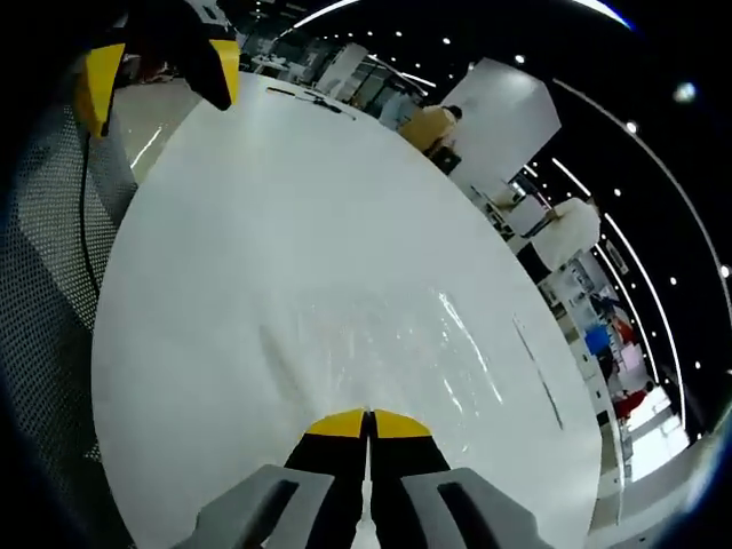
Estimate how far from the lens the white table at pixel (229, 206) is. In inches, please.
Approximately 7.8 inches.
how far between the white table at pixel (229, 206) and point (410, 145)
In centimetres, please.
Approximately 136.9 centimetres.
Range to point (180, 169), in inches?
Approximately 7.2 inches.
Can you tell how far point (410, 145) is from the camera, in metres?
Approximately 1.246 metres.
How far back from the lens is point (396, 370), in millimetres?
Approximately 196 millimetres.
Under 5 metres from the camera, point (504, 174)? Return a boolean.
True
